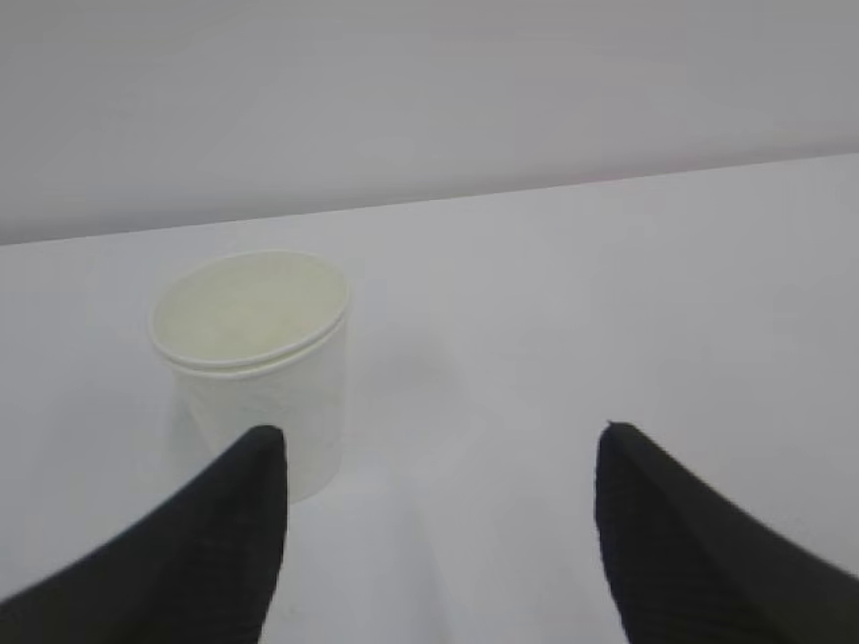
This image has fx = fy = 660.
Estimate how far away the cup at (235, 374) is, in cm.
24.4
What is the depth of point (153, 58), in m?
0.42
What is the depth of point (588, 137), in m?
0.53
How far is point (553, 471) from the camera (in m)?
0.28
